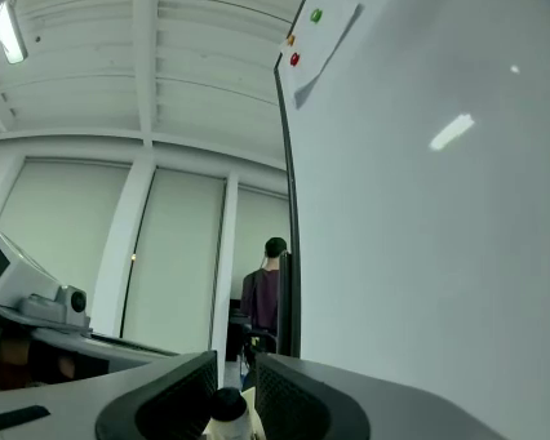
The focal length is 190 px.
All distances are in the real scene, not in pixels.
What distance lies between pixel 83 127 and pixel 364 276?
227.9 cm

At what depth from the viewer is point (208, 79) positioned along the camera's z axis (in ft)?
4.415

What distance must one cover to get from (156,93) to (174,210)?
1036 millimetres

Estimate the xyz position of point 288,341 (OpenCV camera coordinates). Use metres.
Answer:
(0.021, 0.144, 0.210)

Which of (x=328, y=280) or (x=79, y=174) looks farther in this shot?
(x=79, y=174)

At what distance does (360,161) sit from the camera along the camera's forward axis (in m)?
0.180

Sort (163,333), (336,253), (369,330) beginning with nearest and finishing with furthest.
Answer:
(369,330), (336,253), (163,333)

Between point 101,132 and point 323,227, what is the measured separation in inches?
83.08

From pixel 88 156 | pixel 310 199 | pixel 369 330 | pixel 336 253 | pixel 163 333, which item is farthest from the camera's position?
pixel 88 156

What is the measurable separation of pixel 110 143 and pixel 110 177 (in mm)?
329

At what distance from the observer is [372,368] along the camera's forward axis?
116 mm

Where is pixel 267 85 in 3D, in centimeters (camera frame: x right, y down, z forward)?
(-1.8, -107.2, 145.9)

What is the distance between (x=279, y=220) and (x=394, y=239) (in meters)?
1.900

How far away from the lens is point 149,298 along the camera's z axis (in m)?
1.239

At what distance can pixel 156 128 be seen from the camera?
4.917 ft

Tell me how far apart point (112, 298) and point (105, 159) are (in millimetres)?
1337

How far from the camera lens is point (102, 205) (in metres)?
1.310

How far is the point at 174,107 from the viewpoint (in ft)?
4.846

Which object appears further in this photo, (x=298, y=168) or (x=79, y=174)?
(x=79, y=174)

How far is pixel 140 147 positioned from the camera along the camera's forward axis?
4.978 ft

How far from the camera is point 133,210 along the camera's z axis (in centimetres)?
130.7

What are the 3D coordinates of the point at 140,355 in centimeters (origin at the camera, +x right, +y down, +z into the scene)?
(-6.6, 6.8, 6.8)

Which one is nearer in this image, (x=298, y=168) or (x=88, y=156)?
(x=298, y=168)
